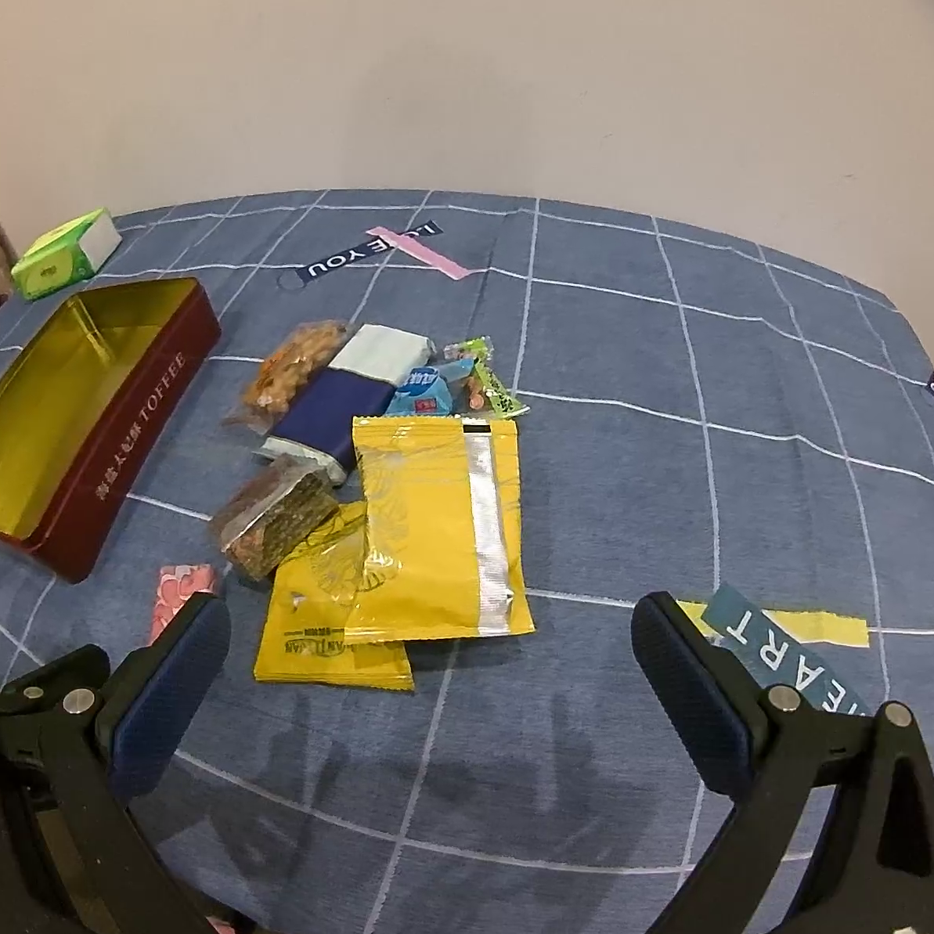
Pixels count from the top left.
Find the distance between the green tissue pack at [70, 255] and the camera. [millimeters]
430 mm, roughly.
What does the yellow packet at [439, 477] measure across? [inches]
My estimate is 2.4 in.
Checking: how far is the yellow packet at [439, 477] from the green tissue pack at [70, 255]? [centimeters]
They're about 56.2 cm apart.
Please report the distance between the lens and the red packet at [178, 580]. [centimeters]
It's about 20.7 cm away.
